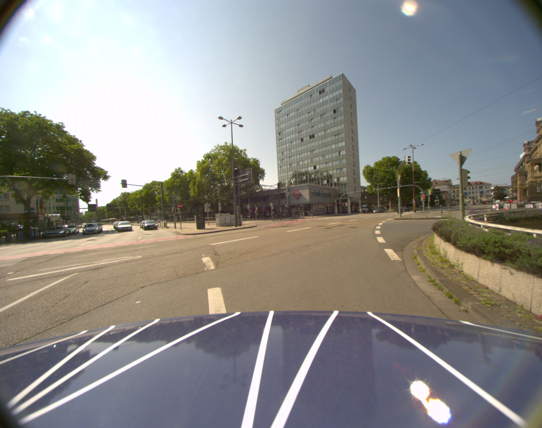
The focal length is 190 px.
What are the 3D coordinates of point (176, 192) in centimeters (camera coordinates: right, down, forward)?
(-3411, -822, 6765)

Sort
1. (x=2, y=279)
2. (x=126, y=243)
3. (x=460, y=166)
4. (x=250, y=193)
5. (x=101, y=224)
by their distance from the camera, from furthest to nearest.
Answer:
(x=250, y=193)
(x=101, y=224)
(x=126, y=243)
(x=460, y=166)
(x=2, y=279)

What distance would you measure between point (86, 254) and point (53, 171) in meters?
30.5

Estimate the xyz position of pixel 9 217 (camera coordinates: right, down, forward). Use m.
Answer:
(-63.74, 0.37, 46.18)

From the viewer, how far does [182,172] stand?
70.7 meters

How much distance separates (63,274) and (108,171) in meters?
43.6

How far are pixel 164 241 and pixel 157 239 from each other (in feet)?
8.37

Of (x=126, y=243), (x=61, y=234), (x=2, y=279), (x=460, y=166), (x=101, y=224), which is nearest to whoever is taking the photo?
(x=2, y=279)

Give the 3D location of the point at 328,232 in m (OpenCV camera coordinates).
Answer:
(3.90, 1.14, 13.07)

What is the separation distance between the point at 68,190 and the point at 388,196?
92.1m

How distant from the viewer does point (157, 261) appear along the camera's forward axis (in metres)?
7.19

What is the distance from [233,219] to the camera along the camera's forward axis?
26106mm

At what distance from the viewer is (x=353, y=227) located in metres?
15.6

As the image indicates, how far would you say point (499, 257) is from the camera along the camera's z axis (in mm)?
2785

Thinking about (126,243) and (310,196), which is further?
(310,196)

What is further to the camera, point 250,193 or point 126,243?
point 250,193

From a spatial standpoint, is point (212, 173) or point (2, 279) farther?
point (212, 173)

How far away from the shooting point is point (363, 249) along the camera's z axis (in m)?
7.64

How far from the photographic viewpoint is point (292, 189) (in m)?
53.9

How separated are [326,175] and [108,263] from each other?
63770mm

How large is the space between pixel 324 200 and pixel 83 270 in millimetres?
55317

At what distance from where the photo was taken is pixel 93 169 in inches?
1414

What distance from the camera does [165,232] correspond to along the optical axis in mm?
23630
